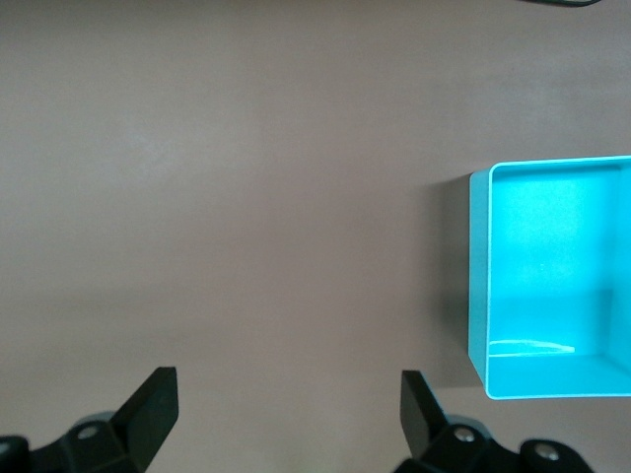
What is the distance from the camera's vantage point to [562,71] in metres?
0.55

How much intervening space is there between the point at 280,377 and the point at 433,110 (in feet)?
1.60

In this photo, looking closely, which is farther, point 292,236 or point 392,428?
point 392,428

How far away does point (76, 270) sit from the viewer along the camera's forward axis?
625mm

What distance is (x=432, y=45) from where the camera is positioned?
54.9 centimetres

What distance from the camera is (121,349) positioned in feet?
2.10

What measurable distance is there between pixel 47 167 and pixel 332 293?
0.50 metres

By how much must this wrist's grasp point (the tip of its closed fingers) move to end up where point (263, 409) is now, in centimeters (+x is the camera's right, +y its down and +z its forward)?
(-8.1, 23.1, 48.1)

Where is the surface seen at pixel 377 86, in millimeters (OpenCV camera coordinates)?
(87, -224, 561)

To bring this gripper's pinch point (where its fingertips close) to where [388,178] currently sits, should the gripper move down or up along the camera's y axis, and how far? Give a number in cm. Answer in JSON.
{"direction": "up", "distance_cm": 15.0}

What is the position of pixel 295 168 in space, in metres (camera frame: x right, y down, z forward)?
(-0.035, -0.106, 0.584)

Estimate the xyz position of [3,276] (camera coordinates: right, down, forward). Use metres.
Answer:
(-0.527, 0.064, 0.633)

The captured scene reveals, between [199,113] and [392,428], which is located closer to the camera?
[199,113]

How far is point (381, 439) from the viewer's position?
642 millimetres

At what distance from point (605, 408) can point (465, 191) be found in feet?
1.40

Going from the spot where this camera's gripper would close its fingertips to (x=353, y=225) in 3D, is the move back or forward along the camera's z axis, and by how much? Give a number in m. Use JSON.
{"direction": "forward", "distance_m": 0.429}

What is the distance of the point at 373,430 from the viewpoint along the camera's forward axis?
0.64 meters

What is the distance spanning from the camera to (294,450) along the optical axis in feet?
2.14

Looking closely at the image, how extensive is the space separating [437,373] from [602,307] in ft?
0.91

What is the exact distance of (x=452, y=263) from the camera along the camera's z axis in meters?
0.59

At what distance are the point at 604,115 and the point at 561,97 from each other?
0.07 meters

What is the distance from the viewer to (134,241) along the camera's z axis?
0.61 meters

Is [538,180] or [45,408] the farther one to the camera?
[45,408]

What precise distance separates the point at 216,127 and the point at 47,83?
0.891 feet

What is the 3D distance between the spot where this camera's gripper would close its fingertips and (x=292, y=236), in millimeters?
441
